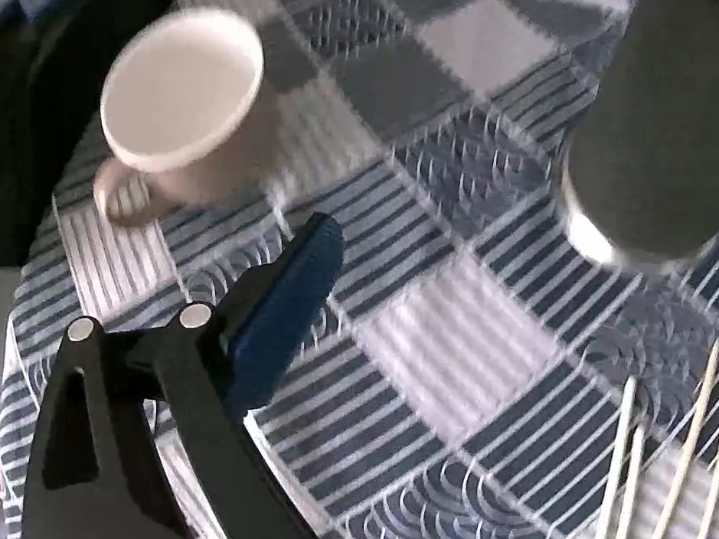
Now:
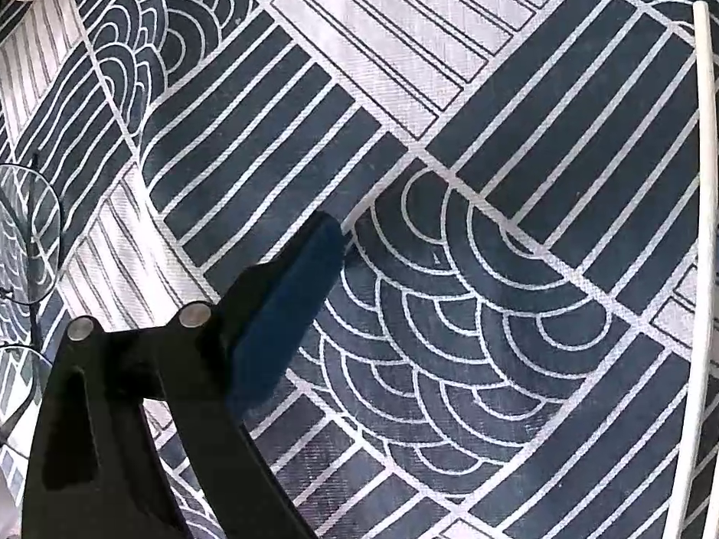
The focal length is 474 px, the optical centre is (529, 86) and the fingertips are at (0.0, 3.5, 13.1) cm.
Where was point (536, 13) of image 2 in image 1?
[532, 377]
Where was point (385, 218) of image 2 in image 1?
[431, 480]
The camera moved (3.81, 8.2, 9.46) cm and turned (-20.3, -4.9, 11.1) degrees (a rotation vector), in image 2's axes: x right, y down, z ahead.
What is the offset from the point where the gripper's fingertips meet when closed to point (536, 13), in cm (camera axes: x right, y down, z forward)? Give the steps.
Same point in image 1: (532, 377)
Lens distortion: too large to triangulate
Depth ≈ 14.0 cm
Right of the camera = (x - centre x) · depth / focal length = (536 - 529) · 14.0 / 474 = 0.2 cm
Down from the camera = (y - centre y) · depth / focal length = (13 - 86) · 14.0 / 474 = -2.2 cm
Offset = (right, down, depth) - fingertips = (0.2, -2.2, 14.0) - (0.0, 3.5, 13.1) = (0.2, -5.7, 0.9) cm
Between the fingers? no
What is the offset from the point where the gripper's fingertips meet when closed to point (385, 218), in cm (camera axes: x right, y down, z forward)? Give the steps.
Same point in image 1: (431, 480)
Lens distortion: large, but it has little effect on this depth
Without the rotation = (431, 480) rotated by (20.3, 4.9, -11.1) degrees = (535, 257)
Disparity in x = 535 - 385 = 150 px
Pixels from centre = 535 - 529 = 6 px
Depth = (focal length · move right - pixels from centre · move ahead) / disparity = (474 · 3.81 - 6 · 9.46) / 150 = (1805.94 - 56.76) / 150 = 1749.18 / 150 = 11.7 cm
Right of the camera ≈ -3.8 cm
Down from the camera ≈ 3.5 cm
Offset = (right, down, depth) - fingertips = (-3.8, 3.5, 11.7) - (0.0, 3.5, 13.1) = (-3.8, 0.0, -1.4) cm
Between the fingers? maybe
